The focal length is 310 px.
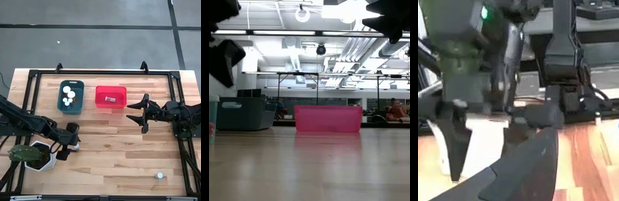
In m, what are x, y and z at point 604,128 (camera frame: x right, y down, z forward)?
(0.182, 0.060, 0.641)

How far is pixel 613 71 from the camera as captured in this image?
11.444 ft

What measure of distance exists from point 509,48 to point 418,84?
1.268ft

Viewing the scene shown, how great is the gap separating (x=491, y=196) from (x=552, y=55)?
1.921ft

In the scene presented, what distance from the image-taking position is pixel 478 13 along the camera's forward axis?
0.339 meters

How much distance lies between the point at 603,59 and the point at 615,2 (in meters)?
2.263

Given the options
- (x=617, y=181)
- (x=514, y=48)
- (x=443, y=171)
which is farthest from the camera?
(x=443, y=171)

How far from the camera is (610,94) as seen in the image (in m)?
0.786

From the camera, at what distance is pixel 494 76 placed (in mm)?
358

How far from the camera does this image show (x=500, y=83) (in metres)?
0.359

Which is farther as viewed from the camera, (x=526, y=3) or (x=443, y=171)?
(x=443, y=171)

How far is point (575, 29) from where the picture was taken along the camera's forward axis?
634 millimetres

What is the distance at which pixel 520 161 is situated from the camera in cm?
8.0

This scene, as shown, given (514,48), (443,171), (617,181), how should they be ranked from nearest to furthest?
(514,48) < (617,181) < (443,171)

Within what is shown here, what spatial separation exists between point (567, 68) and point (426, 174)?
317 mm

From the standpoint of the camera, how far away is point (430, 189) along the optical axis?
54.4 centimetres

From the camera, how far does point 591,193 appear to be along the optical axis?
45.7cm

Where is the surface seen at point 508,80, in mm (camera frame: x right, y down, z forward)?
(-9, -23, 363)

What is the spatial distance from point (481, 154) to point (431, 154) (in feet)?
0.847

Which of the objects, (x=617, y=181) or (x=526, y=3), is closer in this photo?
(x=526, y=3)

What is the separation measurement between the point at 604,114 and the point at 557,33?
20.7 cm

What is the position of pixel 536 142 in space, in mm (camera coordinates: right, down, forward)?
(6, 12, 93)
